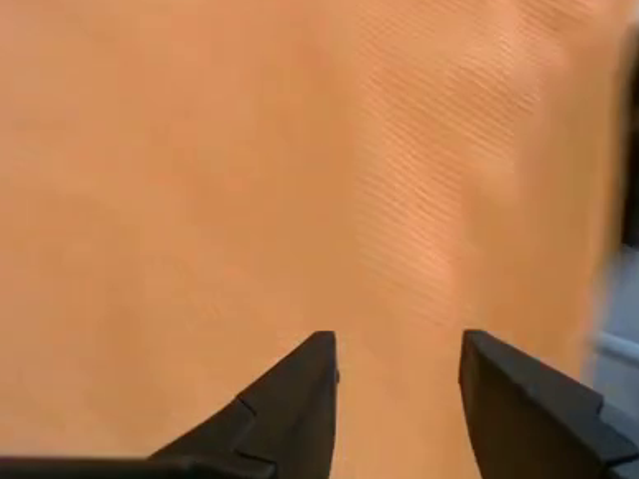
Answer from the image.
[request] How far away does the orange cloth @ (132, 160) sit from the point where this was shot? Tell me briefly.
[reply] The orange cloth @ (132, 160) sits about 18.4 cm away.
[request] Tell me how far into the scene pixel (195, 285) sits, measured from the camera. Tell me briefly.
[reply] It's roughly 18.1 cm from the lens.
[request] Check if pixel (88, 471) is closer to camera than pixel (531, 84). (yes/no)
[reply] Yes.
